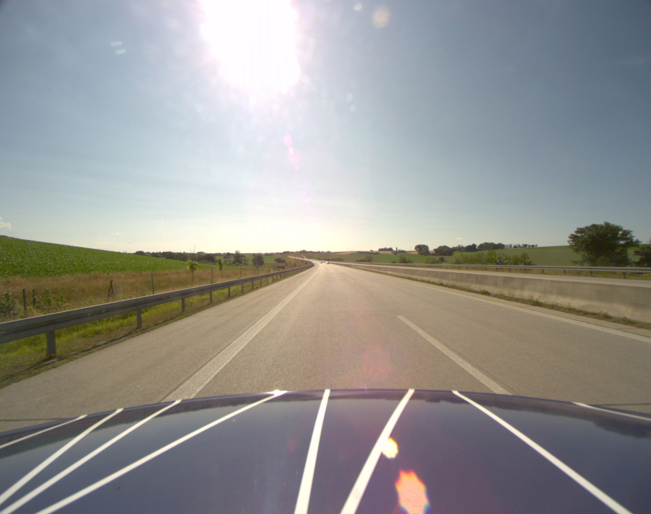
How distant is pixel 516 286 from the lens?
8753 millimetres

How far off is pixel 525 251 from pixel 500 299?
1323 inches

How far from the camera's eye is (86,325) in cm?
496

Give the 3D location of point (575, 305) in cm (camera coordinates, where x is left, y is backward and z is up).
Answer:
(-670, -654, -129)

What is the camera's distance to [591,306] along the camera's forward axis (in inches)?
241

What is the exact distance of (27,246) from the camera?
56.7 metres

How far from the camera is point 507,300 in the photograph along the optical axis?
871 centimetres

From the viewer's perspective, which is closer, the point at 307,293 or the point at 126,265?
the point at 307,293

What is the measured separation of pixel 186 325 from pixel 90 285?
2063 cm

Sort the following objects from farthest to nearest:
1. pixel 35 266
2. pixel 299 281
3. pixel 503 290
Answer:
1. pixel 35 266
2. pixel 299 281
3. pixel 503 290

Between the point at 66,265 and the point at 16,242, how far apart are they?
158ft

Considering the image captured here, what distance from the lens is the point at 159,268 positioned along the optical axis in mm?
45398

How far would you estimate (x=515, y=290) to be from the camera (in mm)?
8742

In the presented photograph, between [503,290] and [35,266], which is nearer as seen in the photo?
[503,290]

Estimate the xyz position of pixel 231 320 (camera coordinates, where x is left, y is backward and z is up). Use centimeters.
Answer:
(280, -742, -191)

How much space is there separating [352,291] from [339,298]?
2.65 metres

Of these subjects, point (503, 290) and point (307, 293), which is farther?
point (307, 293)

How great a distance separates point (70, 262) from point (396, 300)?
5058 cm

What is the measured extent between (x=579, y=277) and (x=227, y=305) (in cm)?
2412

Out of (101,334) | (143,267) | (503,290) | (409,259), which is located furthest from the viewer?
(409,259)

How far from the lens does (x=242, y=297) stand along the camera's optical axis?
493 inches

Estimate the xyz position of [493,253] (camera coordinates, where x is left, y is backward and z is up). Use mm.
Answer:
(-25577, -37531, 530)

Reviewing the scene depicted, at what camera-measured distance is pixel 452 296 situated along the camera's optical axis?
34.5ft
